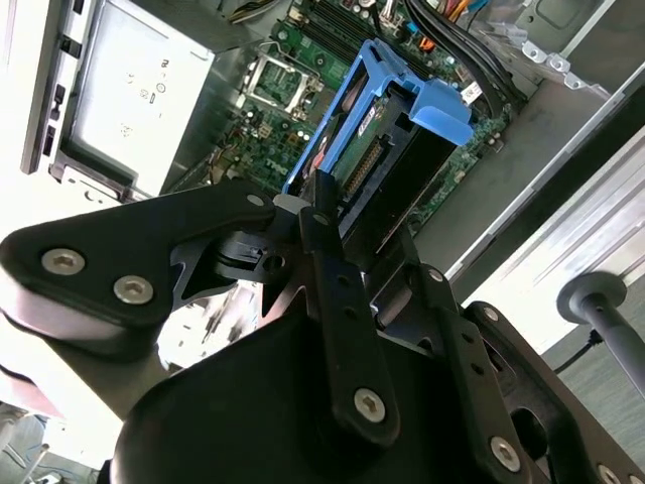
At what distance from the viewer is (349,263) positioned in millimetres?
97

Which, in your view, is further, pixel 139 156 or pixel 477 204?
pixel 477 204

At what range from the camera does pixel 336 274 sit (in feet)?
0.298

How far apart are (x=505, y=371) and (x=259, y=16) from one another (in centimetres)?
39.5

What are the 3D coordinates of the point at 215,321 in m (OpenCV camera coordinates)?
(-0.156, 0.120, 0.586)

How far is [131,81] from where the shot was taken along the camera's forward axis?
0.920ft

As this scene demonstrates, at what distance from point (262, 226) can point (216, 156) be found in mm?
367

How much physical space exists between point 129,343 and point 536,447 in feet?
0.297

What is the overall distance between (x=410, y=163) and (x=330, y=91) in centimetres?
30.0

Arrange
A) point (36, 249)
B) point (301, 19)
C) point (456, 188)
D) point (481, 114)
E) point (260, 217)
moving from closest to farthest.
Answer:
point (36, 249), point (260, 217), point (301, 19), point (481, 114), point (456, 188)

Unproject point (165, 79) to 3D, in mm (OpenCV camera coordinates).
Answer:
(-109, -112, 277)

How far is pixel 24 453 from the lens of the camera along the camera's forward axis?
7.425 feet

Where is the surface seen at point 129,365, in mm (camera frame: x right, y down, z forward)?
(-33, 22, 69)

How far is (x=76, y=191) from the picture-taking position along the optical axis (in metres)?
0.315

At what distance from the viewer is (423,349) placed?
0.307 ft

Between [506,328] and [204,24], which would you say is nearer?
[506,328]

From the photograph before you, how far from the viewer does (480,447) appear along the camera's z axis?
6.6cm

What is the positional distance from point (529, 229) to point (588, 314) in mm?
292

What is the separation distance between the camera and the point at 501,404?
0.078 metres

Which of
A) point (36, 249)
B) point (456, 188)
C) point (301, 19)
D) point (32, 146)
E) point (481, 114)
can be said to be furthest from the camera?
point (456, 188)

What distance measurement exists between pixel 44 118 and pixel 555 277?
1.852ft

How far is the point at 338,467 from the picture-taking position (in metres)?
0.061
